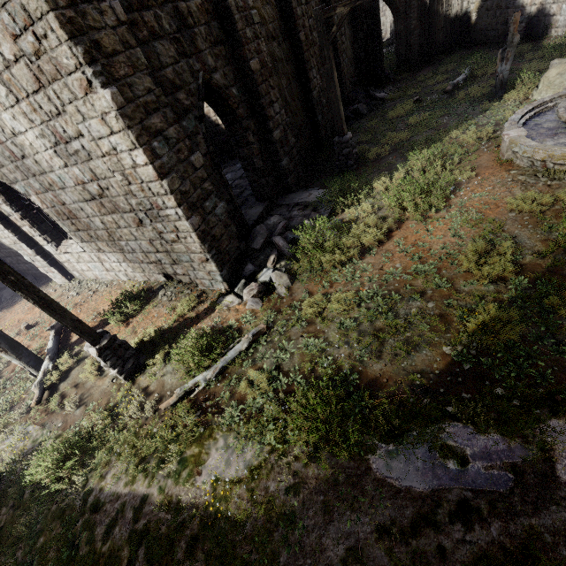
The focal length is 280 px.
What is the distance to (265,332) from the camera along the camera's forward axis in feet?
21.1

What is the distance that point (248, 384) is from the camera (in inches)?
218

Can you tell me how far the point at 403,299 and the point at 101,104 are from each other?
667 centimetres

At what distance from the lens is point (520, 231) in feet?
19.1

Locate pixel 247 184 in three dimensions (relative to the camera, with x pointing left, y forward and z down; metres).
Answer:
(1.58, 12.50, -4.36)

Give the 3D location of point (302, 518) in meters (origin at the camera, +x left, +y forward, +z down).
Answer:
(-0.27, 3.83, 3.19)

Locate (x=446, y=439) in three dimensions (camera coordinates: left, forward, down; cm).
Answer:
(-223, 386, 213)

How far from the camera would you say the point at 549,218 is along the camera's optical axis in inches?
227

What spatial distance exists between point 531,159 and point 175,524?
10.6m

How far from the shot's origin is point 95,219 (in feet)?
28.1

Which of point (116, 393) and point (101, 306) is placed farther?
point (101, 306)

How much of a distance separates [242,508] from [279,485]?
1.99ft

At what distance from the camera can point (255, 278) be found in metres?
7.82

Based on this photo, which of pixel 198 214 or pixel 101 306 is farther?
pixel 101 306

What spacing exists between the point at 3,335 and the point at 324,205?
10.1 m

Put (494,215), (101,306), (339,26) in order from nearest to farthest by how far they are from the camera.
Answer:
(494,215)
(339,26)
(101,306)

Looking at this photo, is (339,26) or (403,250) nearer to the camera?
(403,250)

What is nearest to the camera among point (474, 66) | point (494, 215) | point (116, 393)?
point (494, 215)

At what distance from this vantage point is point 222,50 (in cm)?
775

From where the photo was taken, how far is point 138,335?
7.84 meters

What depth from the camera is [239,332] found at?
266 inches

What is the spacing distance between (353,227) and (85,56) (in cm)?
626

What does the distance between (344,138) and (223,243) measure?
6.25 metres
